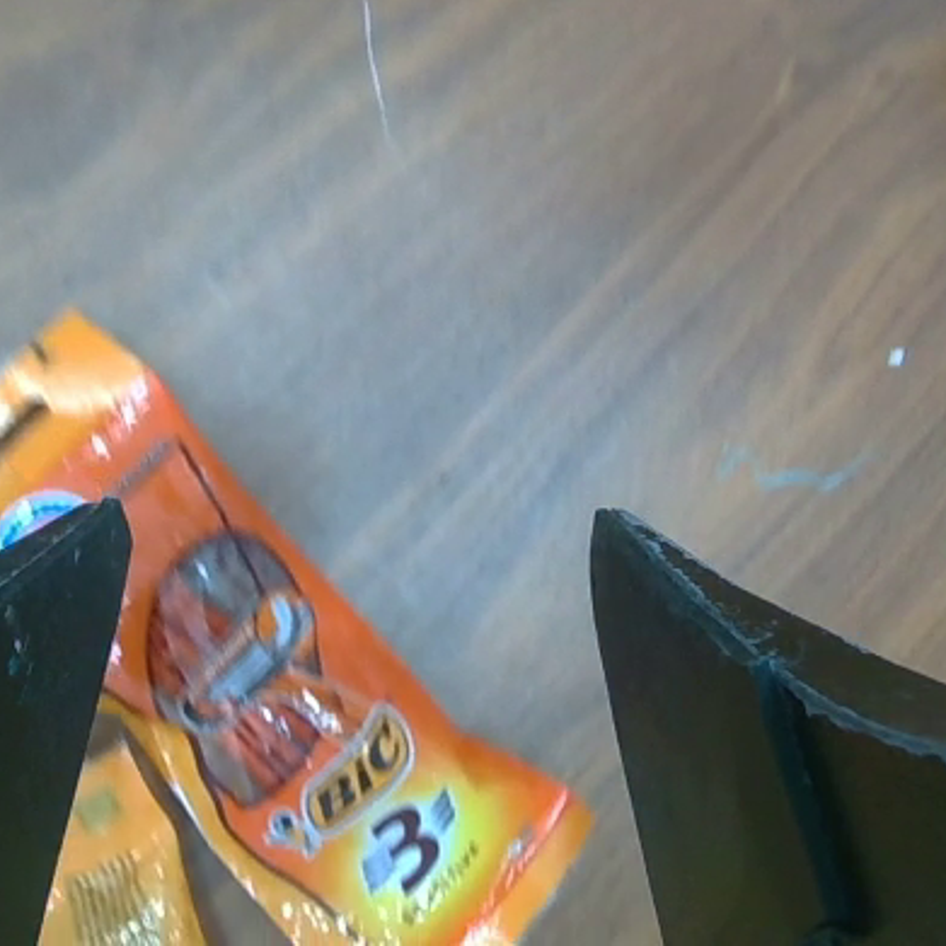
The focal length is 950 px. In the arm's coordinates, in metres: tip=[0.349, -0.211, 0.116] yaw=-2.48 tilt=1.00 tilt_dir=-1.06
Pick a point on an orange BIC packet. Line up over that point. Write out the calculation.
Orange BIC packet: pixel (368, 823)
Going straight down, the gripper lands at: (284, 520)
Error right in the image ≈ 0.020 m
Error up in the image ≈ -0.070 m
Image right, in the arm's axes = (cos(yaw), sin(yaw)) = (cos(-2.48), sin(-2.48)) = (-0.789, -0.614)
Image up, in the arm's axes = (-sin(yaw), cos(yaw)) = (0.614, -0.789)
Move = error right × image right + error up × image up = 0.020 × (-0.789, -0.614) + (-0.070) × (0.614, -0.789) = (-0.059, 0.043) m
New position = tip + move = (0.349, -0.211) + (-0.059, 0.043) = (0.290, -0.168) m
Length of the move = √((-0.059)² + 0.043²) = 0.073 m
Lined up already (within 0.02 m)? 0.073 ≥ 0.02, so no
